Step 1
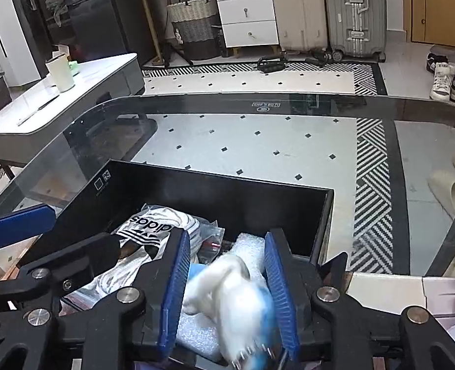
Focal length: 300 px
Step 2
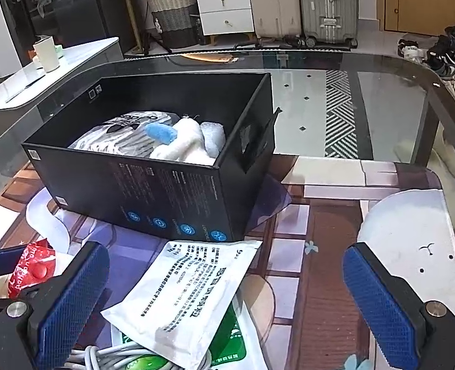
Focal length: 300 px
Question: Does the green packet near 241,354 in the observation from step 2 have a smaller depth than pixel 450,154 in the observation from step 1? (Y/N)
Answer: Y

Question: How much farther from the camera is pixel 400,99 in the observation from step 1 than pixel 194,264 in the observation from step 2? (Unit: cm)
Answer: 20.0 cm

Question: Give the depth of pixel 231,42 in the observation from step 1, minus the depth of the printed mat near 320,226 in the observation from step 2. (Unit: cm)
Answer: 154.9 cm

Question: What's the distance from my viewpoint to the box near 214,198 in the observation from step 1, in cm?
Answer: about 21.3 cm

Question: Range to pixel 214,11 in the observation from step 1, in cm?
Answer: about 169.4 cm

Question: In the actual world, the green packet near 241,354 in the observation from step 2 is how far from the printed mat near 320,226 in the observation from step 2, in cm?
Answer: about 10.5 cm

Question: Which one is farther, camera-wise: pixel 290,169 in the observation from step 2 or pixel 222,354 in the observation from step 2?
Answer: pixel 290,169 in the observation from step 2

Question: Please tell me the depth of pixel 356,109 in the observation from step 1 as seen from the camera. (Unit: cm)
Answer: about 39.9 cm

